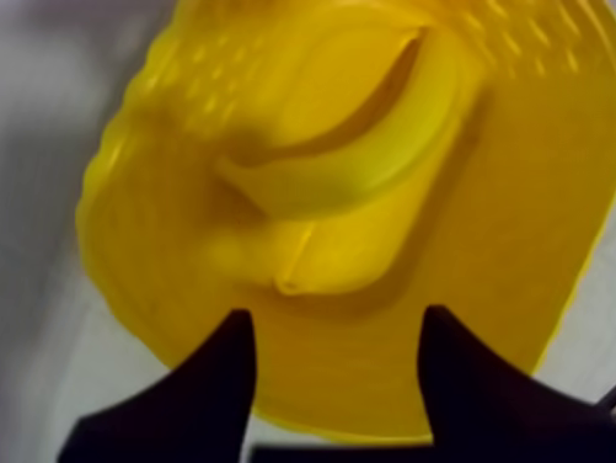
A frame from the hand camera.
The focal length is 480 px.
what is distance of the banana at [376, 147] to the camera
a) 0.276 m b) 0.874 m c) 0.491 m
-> a
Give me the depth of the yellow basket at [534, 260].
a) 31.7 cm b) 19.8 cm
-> b
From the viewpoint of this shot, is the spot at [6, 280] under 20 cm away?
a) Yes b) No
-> b
